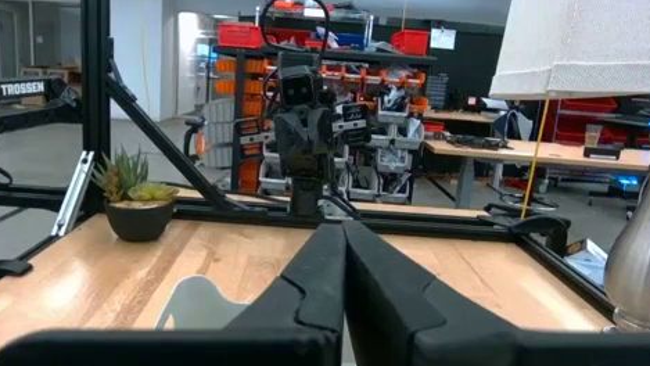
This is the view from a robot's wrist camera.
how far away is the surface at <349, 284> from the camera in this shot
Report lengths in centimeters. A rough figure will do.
approximately 9 centimeters
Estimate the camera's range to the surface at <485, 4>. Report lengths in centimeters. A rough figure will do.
approximately 468 centimeters
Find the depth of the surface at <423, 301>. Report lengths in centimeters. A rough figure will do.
approximately 7 centimeters
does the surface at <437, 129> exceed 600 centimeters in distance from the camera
no
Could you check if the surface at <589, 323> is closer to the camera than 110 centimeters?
yes
